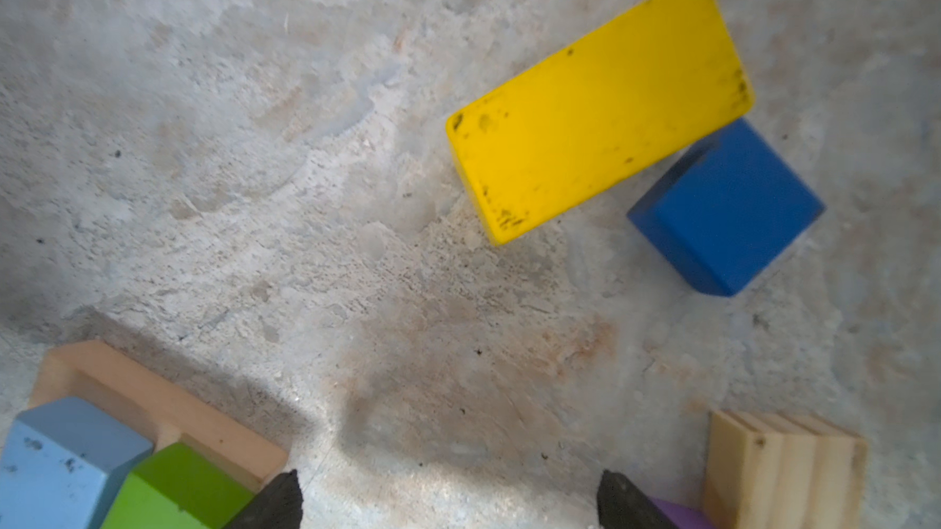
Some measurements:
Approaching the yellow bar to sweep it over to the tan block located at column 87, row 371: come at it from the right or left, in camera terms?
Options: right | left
right
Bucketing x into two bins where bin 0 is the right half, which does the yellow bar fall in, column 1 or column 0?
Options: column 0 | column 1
column 0
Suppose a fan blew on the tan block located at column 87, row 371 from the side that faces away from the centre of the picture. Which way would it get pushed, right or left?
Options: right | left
right
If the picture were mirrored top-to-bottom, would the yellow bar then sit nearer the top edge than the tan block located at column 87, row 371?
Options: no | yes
no
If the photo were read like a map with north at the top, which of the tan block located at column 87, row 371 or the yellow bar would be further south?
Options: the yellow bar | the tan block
the tan block
